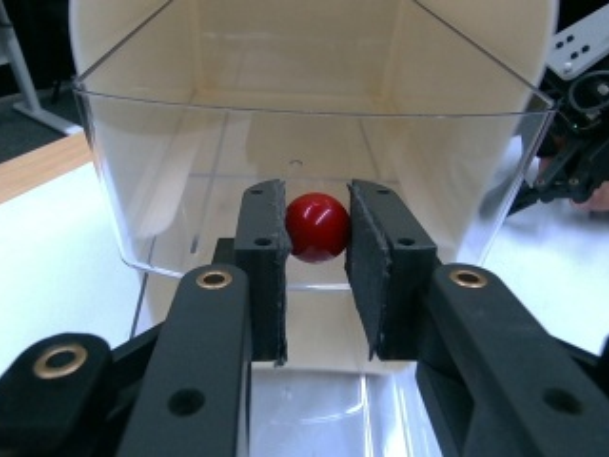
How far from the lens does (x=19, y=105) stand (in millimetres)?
1876

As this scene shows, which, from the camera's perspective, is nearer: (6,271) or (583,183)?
(6,271)

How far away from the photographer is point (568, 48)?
0.295 m

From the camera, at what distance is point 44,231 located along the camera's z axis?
302 mm

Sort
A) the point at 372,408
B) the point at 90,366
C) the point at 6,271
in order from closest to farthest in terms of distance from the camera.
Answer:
1. the point at 90,366
2. the point at 372,408
3. the point at 6,271

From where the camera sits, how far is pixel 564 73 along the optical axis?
0.957 feet

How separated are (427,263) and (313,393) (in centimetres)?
16.1

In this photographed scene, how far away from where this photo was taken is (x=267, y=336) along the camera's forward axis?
8.6 cm

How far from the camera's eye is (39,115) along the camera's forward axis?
1824 mm

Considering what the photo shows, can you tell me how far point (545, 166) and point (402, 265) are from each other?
31.3cm

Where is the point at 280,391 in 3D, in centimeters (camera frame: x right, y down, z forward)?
(-1.3, 8.7, 21.9)

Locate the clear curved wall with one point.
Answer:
(170, 191)

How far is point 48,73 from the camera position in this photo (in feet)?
6.768

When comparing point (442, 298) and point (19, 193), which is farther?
point (19, 193)

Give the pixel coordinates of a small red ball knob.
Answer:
(316, 227)

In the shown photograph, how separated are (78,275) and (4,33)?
1965mm

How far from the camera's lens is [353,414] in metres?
0.213

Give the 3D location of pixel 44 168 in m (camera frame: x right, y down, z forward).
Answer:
(-0.255, -0.059, 0.393)

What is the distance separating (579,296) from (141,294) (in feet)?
0.974
